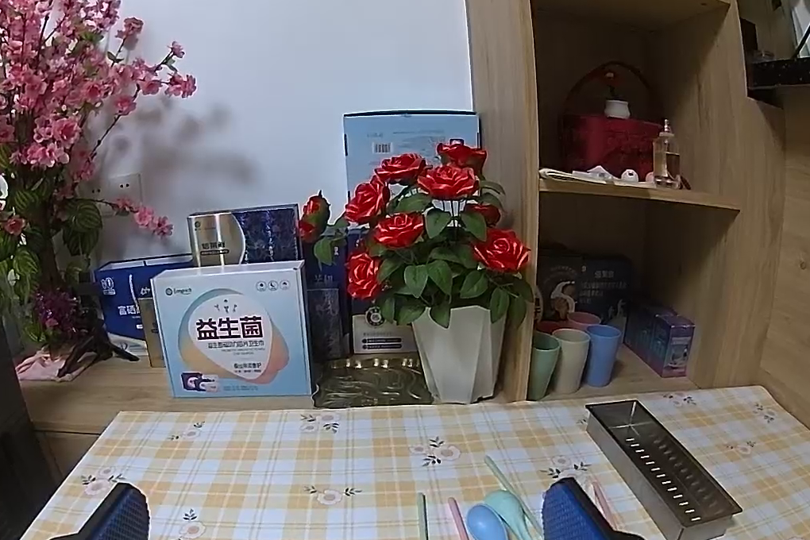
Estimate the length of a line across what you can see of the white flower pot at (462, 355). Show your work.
Physical size ~ 13.1 cm
Edge pixels: (420, 354), (499, 354)
Size in the image = 499 - 420 = 79 px
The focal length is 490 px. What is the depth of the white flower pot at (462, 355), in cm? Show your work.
Distance from the camera = focal length * physical size / size in the image = 490 * 13.1 / 79 = 81.3 cm
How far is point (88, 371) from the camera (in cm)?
103.7
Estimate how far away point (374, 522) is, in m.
0.520
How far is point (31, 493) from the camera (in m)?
0.775
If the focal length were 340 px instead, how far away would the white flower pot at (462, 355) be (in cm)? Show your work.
Distance from the camera = focal length * physical size / size in the image = 340 * 13.1 / 79 = 56.4 cm
